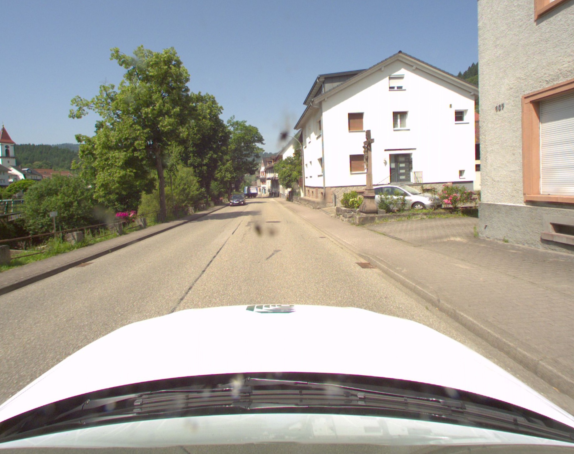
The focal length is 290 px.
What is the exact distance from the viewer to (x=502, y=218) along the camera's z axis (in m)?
7.33

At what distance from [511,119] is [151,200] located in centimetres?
2239

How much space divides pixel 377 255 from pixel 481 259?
6.06 ft

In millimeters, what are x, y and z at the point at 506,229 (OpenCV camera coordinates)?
(5031, 23, 7271)

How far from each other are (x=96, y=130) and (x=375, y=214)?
16420 millimetres

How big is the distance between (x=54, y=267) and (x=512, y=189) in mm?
10553

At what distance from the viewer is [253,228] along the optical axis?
42.1ft

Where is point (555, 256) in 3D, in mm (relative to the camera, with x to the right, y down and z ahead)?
(4699, 487, 5652)

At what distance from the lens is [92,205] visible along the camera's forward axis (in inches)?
1105

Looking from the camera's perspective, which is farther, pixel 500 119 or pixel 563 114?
pixel 500 119

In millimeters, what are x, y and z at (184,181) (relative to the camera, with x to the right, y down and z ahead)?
(-9272, -3960, 25355)

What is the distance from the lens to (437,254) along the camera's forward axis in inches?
254

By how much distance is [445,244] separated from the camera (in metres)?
7.68

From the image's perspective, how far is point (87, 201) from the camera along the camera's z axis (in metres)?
29.4

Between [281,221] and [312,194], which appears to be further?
[312,194]

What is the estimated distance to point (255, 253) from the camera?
757 centimetres

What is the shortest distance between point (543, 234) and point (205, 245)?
8.06 m

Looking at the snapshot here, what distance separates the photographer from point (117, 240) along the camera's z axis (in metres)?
10.4

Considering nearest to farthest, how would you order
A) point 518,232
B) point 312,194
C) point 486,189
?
point 518,232, point 486,189, point 312,194

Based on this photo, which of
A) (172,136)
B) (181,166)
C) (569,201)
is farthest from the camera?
(181,166)

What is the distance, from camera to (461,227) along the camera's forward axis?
32.3 ft

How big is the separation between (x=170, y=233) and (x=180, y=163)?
2390 cm

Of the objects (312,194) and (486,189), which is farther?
(312,194)
